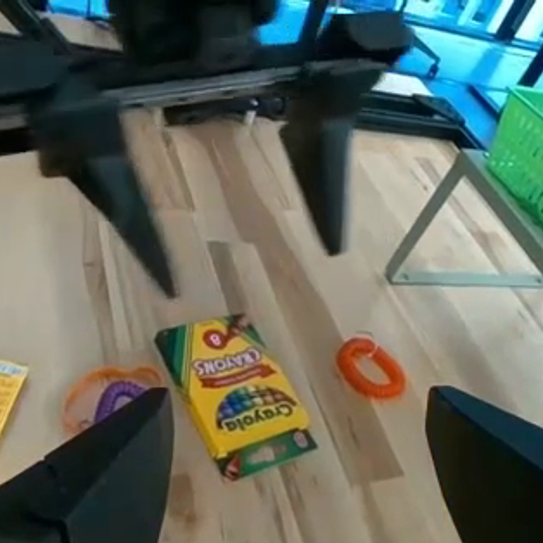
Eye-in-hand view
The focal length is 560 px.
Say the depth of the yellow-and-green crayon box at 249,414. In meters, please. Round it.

0.36 meters.

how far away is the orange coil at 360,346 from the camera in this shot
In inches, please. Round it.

17 inches, roughly.

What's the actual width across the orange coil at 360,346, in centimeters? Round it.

Roughly 6 centimeters.

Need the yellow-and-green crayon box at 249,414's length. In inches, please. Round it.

Around 4 inches, longest side.

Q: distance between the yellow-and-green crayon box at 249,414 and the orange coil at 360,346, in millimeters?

Somewhere around 120 millimeters.

